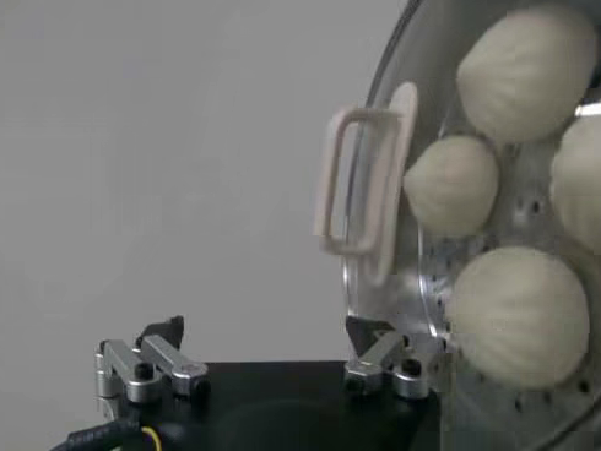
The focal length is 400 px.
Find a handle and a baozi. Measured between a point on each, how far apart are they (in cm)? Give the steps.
Handle: pixel (357, 184), depth ~ 37.1 cm
Baozi: pixel (516, 316), depth ~ 20.5 cm
Difference across the image ~ 9.4 cm
Depth difference = 37.1 - 20.5 = 16.6 cm
Total distance = sqrt(difference across the image**2 + depth difference**2) = sqrt(9.4**2 + 16.6**2) = 19.1 cm
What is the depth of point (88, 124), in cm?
54.3
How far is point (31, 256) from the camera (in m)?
0.561
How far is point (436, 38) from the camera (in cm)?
30.0
